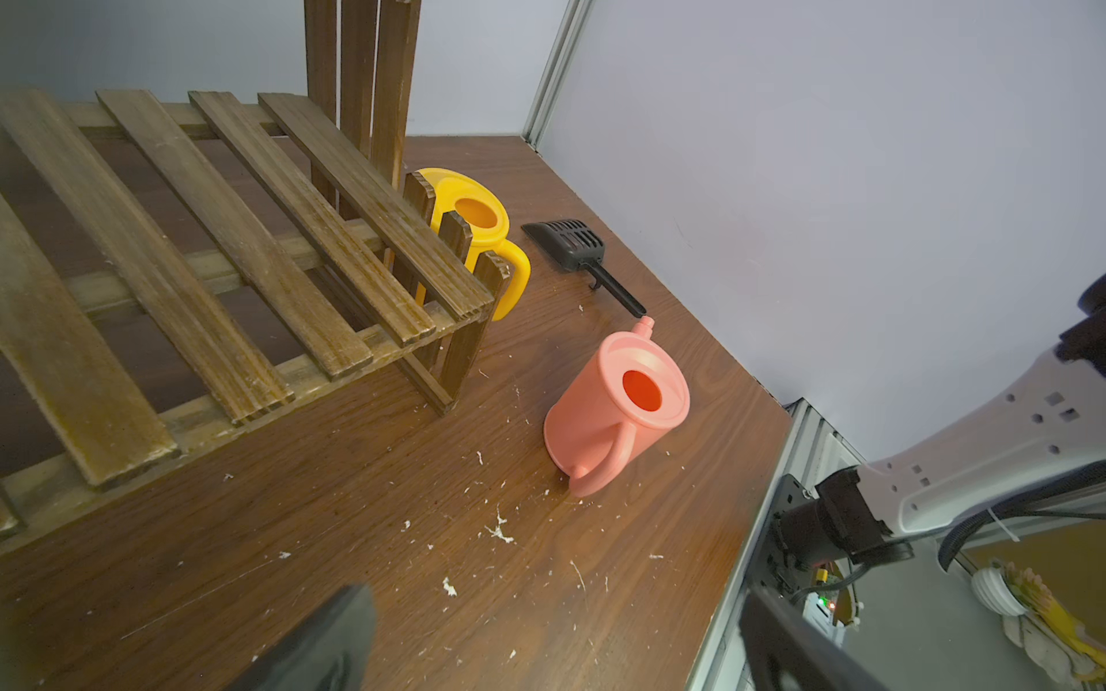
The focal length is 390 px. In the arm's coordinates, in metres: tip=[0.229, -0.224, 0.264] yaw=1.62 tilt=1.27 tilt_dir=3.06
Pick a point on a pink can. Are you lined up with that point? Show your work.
Pink can: at (624, 401)
Spot straight below the gripper: below the image
Gap right in the image ≈ 0.107 m
Gap up in the image ≈ 0.178 m
Image right, in the arm's axes = (cos(yaw), sin(yaw)) = (cos(1.62), sin(1.62)) = (-0.049, 0.999)
Image up, in the arm's axes = (-sin(yaw), cos(yaw)) = (-0.999, -0.049)
Move = gap right * image right + gap up * image up = 0.107 * (-0.049, 0.999) + 0.178 * (-0.999, -0.049) = (-0.183, 0.098) m
New position = tip + move = (0.229, -0.224) + (-0.183, 0.098) = (0.046, -0.126) m
Length of the move = sqrt((-0.183)^2 + 0.098^2) = 0.208 m
Lined up (within 0.02 m)? 0.208 >= 0.02, so no
